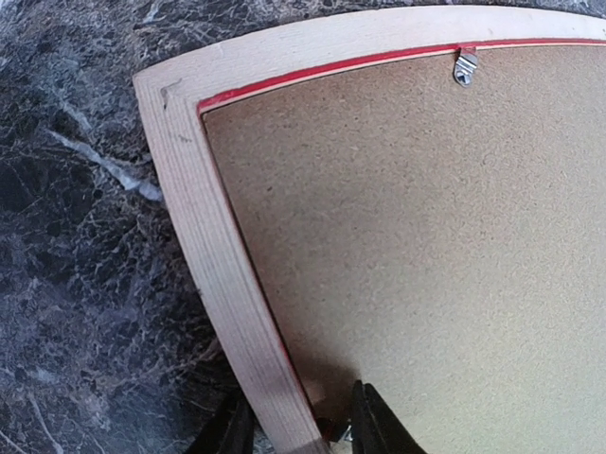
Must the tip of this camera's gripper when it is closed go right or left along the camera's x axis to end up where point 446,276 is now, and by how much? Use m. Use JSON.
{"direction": "right", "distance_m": 0.050}

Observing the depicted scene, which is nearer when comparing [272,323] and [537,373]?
[272,323]

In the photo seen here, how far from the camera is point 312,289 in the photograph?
0.097 meters

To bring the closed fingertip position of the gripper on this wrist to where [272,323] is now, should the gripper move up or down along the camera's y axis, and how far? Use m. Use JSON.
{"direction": "up", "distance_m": 0.028}

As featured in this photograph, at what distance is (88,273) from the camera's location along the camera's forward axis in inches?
3.66

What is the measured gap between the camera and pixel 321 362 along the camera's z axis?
0.322ft

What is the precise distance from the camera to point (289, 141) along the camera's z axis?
0.095 metres

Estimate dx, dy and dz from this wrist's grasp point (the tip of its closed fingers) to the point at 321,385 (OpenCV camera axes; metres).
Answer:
(0.006, -0.002, 0.006)

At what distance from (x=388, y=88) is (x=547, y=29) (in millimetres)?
110

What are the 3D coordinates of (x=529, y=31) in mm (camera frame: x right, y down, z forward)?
(110, -92, 104)

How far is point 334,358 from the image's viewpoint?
0.099 metres

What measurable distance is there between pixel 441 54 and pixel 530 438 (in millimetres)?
185

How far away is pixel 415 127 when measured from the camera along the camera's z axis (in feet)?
0.329

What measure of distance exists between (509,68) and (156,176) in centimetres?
14.5

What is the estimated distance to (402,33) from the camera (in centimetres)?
9.4

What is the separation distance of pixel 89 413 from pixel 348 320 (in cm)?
10.4

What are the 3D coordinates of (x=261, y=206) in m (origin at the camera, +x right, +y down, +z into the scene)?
(-0.010, -0.006, 0.095)

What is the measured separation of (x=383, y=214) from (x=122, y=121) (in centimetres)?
9.1

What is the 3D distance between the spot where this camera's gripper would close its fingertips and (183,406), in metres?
0.043

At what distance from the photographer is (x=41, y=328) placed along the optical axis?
9.0 centimetres

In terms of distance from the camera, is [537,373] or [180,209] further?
[537,373]

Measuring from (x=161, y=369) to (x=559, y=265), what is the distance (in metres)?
0.165

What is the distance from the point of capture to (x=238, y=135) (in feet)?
0.305

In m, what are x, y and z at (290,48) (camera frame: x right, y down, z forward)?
(-0.001, -0.055, 0.089)
